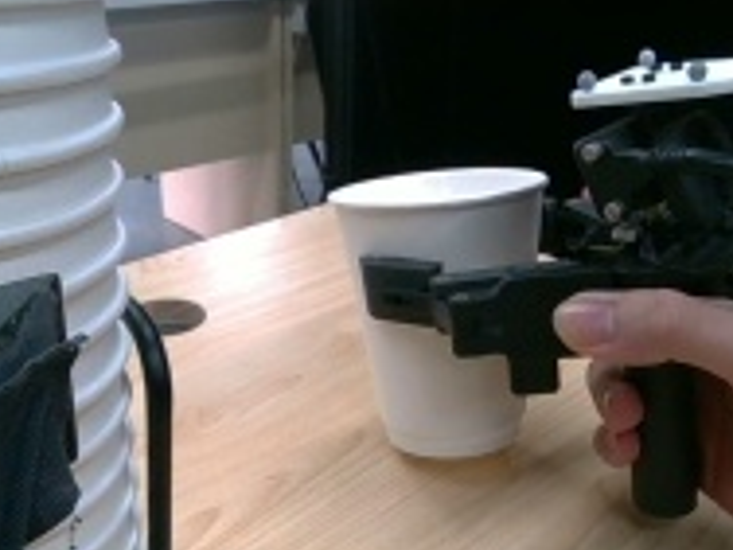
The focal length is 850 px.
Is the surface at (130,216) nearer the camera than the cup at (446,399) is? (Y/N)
N.
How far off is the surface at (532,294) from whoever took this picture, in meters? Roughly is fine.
0.28 meters.
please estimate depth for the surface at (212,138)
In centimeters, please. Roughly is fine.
199 centimeters.
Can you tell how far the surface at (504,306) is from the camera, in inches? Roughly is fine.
11 inches.
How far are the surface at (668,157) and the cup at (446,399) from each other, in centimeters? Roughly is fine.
13 centimeters.
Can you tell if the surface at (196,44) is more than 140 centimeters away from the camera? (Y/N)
Y.
